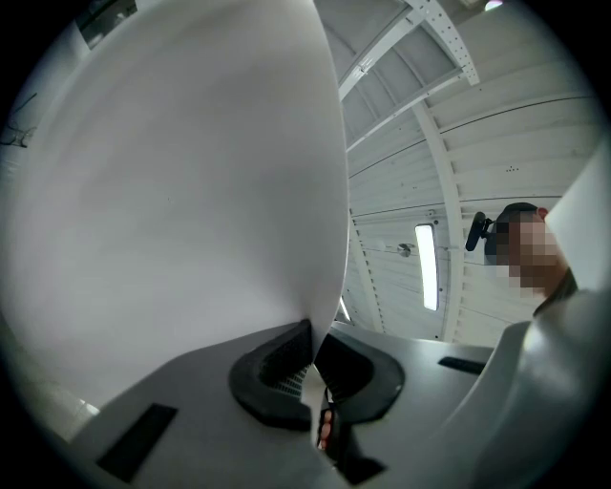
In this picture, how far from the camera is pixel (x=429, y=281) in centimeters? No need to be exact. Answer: 129cm.
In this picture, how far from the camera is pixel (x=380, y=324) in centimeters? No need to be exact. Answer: 301cm.
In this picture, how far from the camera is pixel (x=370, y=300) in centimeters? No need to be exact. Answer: 295cm.
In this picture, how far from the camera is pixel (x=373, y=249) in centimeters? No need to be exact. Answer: 234cm.
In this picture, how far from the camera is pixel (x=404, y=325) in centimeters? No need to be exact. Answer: 233cm.
